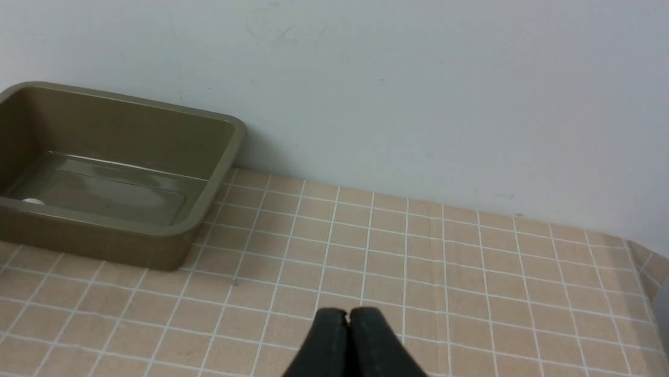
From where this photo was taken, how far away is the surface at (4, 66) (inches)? 28.7
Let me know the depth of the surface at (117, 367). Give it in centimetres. 50.9
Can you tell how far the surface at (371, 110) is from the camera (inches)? 27.1
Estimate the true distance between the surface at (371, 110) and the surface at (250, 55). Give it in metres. 0.163
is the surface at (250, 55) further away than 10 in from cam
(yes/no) Yes.
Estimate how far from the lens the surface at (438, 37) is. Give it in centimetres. 61.8
